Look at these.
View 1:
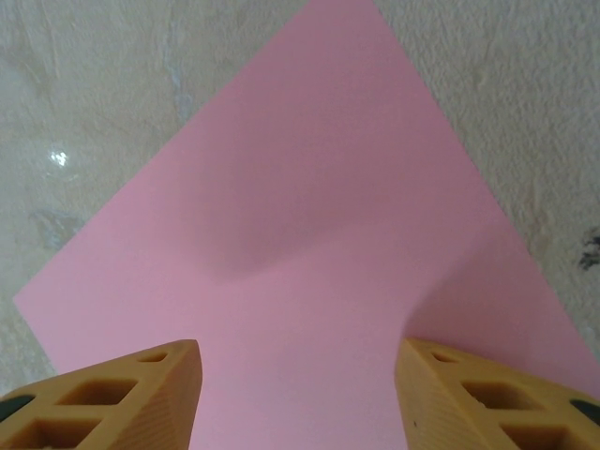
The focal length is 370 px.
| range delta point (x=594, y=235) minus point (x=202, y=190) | -4 cm. |
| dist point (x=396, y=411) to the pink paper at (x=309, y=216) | 6 cm. |
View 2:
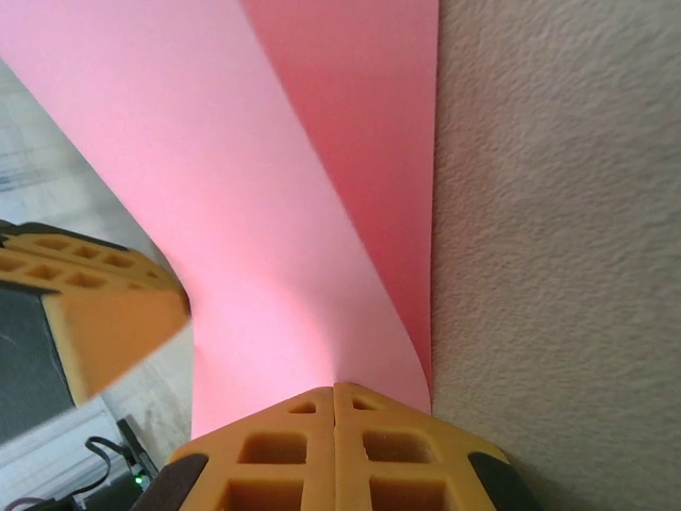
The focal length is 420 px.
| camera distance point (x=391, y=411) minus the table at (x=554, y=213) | 3 cm. |
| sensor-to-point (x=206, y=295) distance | 13 cm. |
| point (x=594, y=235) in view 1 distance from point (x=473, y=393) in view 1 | 4 cm. |
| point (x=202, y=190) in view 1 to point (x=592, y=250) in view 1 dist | 9 cm. |
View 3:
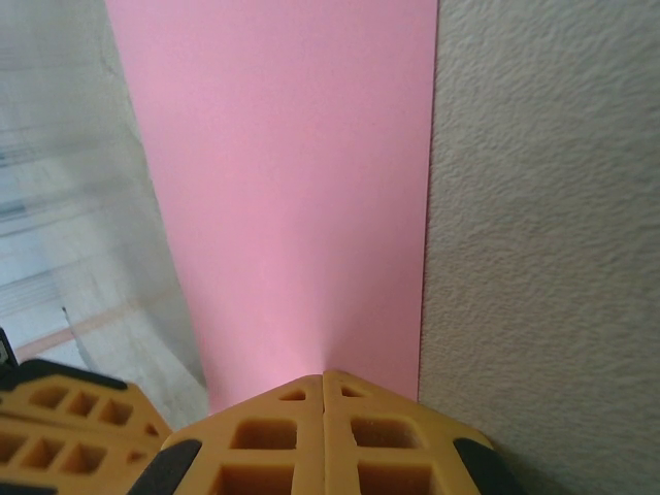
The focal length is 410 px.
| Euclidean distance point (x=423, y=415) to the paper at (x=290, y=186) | 5 cm. |
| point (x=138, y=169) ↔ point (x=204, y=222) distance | 4 cm. |
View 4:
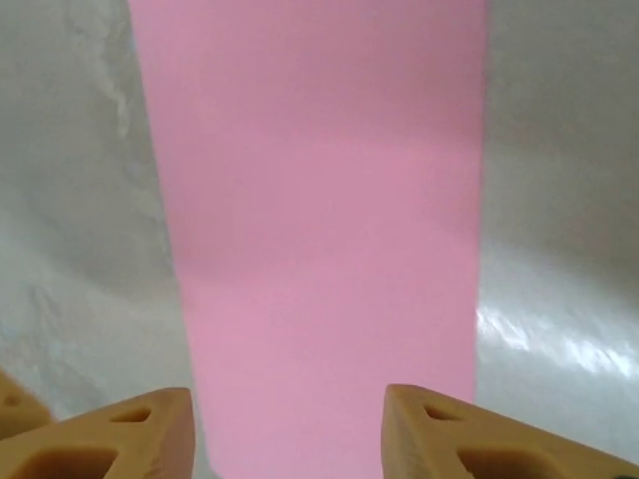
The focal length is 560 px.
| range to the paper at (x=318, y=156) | 13 cm. |
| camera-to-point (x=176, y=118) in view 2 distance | 9 cm. |
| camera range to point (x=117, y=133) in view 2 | 12 cm. |
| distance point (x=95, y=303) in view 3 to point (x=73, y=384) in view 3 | 22 cm. |
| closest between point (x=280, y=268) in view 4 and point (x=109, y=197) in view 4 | Point (x=280, y=268) in view 4. |
